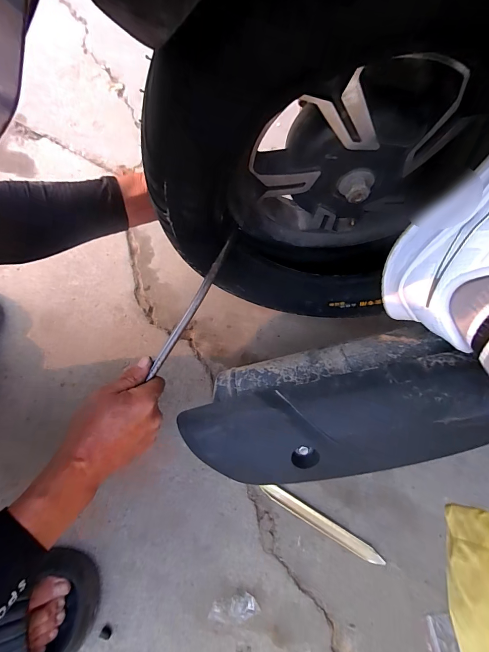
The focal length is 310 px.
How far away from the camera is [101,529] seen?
42.1 centimetres

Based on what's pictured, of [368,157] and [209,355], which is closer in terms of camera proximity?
[368,157]

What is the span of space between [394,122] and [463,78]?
0.050 meters

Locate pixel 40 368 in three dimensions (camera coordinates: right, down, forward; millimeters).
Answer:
(-318, 67, 486)

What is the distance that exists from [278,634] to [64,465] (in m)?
0.354

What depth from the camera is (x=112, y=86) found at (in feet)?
2.146

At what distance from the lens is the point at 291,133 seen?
32.3 centimetres

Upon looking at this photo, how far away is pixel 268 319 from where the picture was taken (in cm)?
52.9

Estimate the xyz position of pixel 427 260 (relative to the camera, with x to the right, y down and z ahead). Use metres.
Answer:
(0.138, -0.049, 0.239)

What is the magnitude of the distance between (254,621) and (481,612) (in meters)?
0.357

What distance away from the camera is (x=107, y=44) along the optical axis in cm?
67.1

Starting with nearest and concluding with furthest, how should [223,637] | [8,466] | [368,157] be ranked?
[368,157] < [223,637] < [8,466]

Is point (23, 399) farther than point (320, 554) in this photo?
Yes

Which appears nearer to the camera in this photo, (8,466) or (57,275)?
(8,466)

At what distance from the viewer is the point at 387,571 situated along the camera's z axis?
411 millimetres

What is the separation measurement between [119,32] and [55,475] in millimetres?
839

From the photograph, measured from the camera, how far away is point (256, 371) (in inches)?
15.25

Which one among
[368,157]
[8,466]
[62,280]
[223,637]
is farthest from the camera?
[62,280]

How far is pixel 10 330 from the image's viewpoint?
1.647 ft

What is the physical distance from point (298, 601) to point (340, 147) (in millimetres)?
533

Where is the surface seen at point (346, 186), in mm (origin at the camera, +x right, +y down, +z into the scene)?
(108, -147, 337)

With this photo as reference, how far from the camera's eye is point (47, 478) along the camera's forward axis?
10.69 inches

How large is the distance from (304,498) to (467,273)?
369 mm
